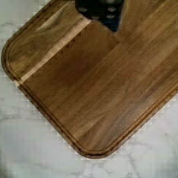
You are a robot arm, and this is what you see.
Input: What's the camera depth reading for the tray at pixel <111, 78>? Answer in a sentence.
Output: Along the camera's viewing axis, the tray at pixel <111, 78> is 451 millimetres out.
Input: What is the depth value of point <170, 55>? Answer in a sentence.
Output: Along the camera's viewing axis, point <170, 55> is 446 millimetres out.
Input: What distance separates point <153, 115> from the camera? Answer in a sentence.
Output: The scene depth at point <153, 115> is 438 millimetres.
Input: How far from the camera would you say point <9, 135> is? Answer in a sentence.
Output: Point <9, 135> has a depth from the camera of 471 millimetres.
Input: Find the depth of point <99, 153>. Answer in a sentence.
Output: The z-distance from the camera to point <99, 153> is 436 millimetres.
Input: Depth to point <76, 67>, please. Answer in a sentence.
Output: In this image, the depth of point <76, 67> is roughly 460 millimetres.
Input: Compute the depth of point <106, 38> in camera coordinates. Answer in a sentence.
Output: In this image, the depth of point <106, 38> is roughly 461 millimetres.
